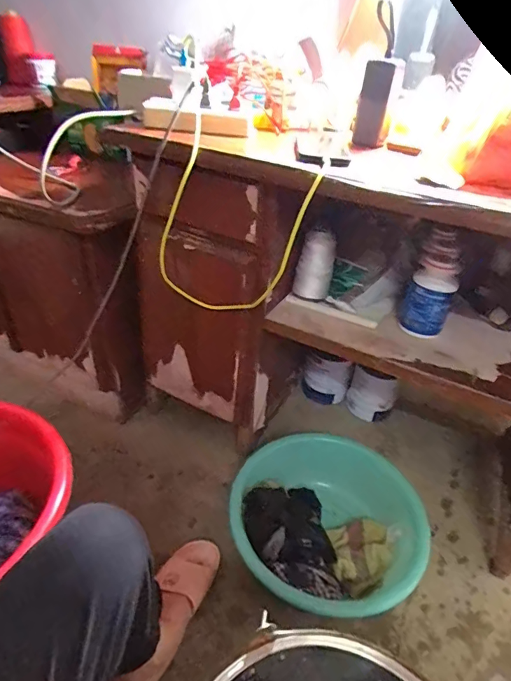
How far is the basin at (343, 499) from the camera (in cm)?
79.6
